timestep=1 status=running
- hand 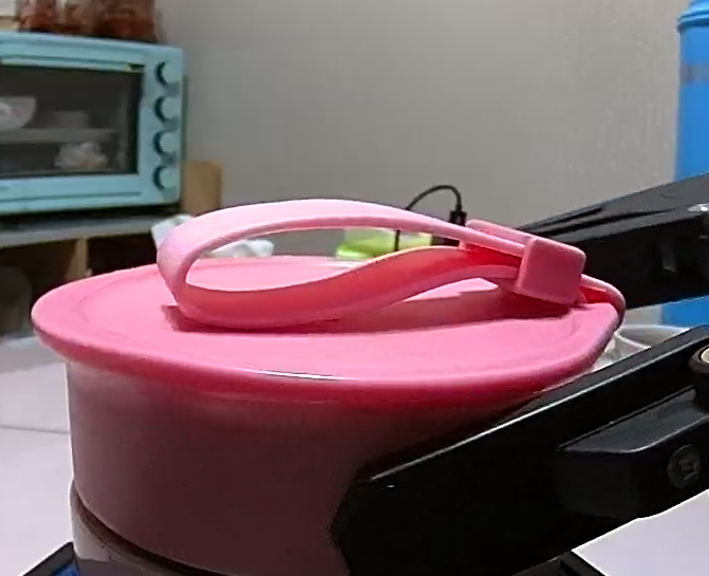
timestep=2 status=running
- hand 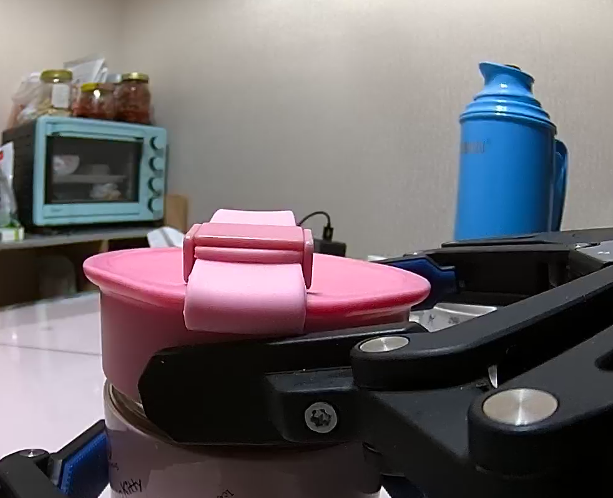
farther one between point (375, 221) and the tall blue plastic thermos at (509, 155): Point (375, 221).
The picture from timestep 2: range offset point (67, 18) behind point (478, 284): 1.101 meters.
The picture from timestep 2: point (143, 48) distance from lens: 1.383 meters.
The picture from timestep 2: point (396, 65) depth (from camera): 1.028 meters.
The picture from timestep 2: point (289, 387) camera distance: 0.067 meters.
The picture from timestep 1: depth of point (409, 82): 1.140 meters.
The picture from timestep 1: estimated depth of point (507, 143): 1.074 meters.
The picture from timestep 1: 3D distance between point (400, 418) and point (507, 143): 1.035 meters.
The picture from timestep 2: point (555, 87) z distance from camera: 0.869 meters.
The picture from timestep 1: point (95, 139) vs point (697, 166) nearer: Point (697, 166).
